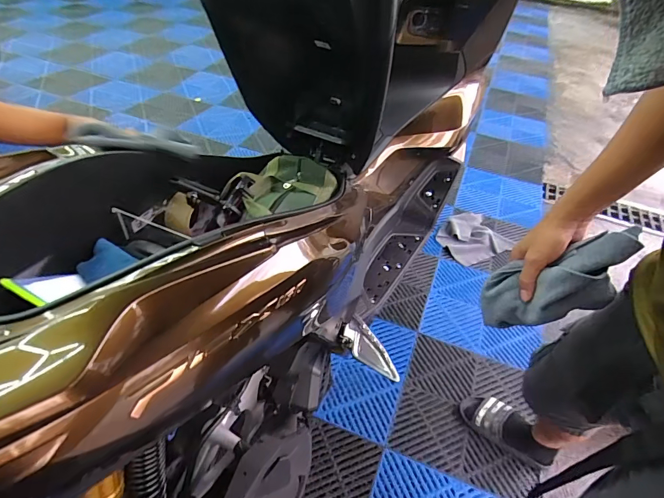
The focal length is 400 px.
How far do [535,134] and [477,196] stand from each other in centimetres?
85.1

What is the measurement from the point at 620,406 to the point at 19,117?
119.6 cm

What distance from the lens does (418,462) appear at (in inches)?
40.98

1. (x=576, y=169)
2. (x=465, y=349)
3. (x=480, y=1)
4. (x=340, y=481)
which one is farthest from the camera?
(x=576, y=169)

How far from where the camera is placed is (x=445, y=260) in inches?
65.32

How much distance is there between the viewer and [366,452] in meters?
1.071

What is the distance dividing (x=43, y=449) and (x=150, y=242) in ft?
1.232

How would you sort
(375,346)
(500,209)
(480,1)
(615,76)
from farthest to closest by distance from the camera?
1. (500,209)
2. (480,1)
3. (375,346)
4. (615,76)

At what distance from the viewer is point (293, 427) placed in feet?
2.815

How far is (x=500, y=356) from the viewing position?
1.302 meters

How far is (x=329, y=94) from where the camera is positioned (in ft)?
2.796

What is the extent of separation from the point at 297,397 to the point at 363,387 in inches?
18.42

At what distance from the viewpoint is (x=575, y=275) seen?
19.05 inches

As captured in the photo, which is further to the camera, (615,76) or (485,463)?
(485,463)

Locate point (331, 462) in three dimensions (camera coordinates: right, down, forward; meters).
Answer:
(-0.002, 0.567, 1.051)

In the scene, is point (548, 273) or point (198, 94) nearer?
point (548, 273)

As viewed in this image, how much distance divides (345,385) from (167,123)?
2.089 metres

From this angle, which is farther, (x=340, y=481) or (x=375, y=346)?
(x=340, y=481)

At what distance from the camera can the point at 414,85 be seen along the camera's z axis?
107.6cm

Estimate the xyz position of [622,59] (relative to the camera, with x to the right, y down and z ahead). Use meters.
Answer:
(0.158, -0.103, 0.216)

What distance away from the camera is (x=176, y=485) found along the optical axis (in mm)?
676

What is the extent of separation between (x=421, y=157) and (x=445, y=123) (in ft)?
0.376

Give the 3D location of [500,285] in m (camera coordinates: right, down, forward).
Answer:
(0.239, 0.052, 0.563)
